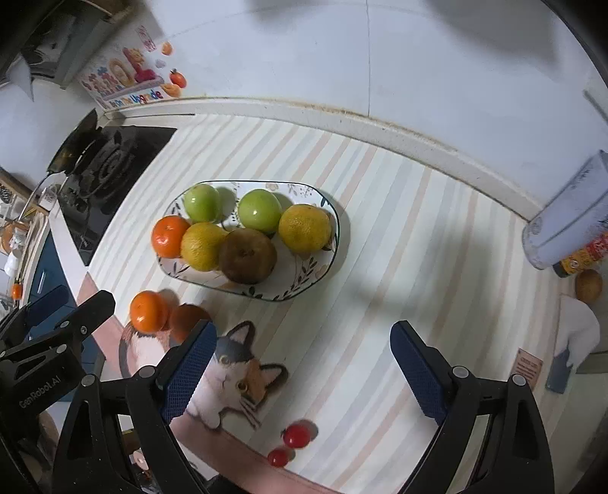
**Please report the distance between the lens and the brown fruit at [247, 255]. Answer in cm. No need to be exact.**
Somewhere near 24 centimetres.

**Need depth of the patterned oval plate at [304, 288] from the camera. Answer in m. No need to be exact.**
The depth is 0.26 metres.

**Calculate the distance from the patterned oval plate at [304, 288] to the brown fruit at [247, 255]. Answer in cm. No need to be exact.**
They're about 7 centimetres apart.

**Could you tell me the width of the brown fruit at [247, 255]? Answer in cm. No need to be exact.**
Best guess: 7 centimetres.

